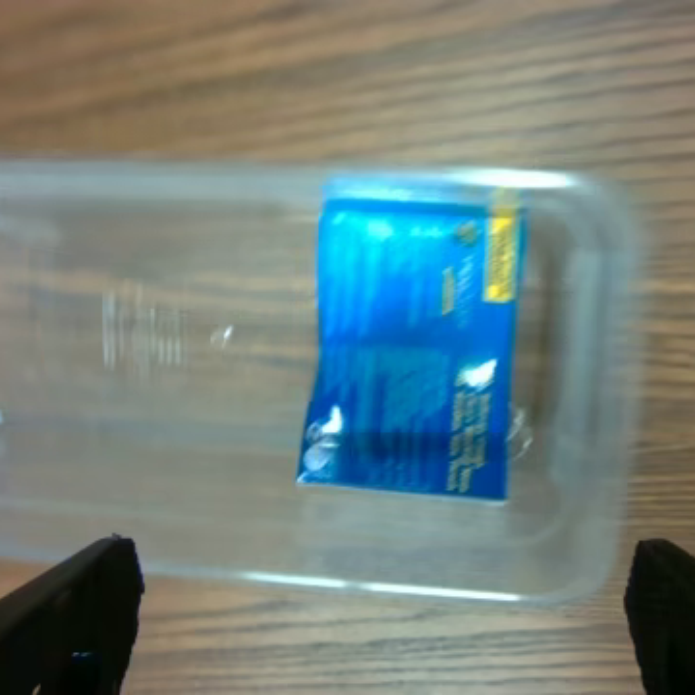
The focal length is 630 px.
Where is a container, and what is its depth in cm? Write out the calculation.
Position in the image: (53, 367)
Opposite edges: (195, 576), (202, 165)
Span in pixels = sqrt((202 - 195)^2 + (576 - 165)^2) = 411 px
True span: about 20.3 cm
Depth = focal length * true span / span in pixels = 630 * 20.3 / 411 = 31.1 cm
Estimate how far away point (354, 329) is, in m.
0.249
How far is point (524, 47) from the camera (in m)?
0.263
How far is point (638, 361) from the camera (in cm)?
27.7
